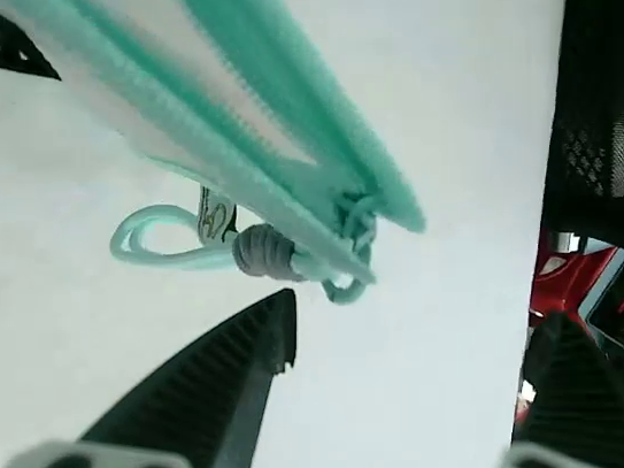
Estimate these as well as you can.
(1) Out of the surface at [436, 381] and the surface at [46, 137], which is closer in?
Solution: the surface at [46, 137]
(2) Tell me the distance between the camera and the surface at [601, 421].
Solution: 9.4 cm
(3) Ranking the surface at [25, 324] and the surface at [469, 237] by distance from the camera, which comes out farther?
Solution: the surface at [469, 237]
